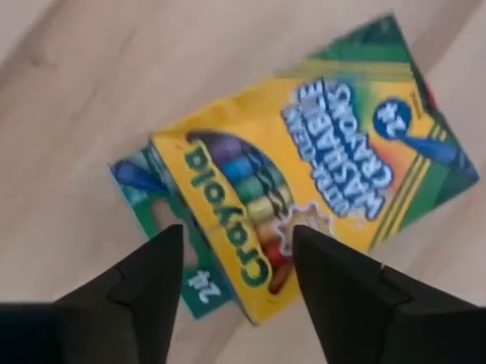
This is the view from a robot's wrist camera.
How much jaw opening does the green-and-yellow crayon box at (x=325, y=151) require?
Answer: 9.4 cm.
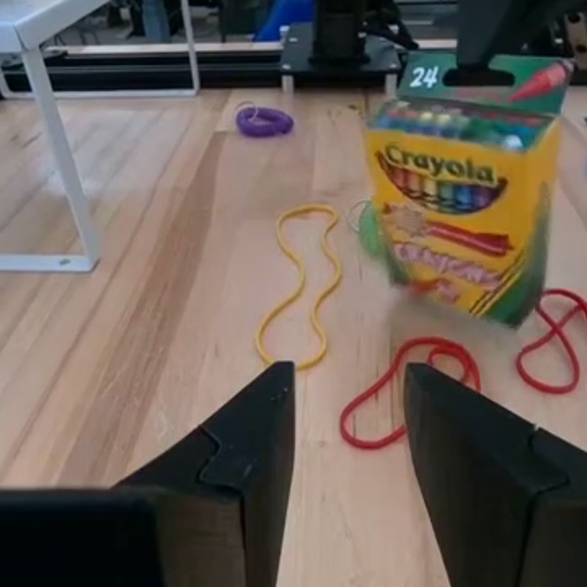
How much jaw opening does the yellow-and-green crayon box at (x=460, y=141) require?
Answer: 7.4 cm.
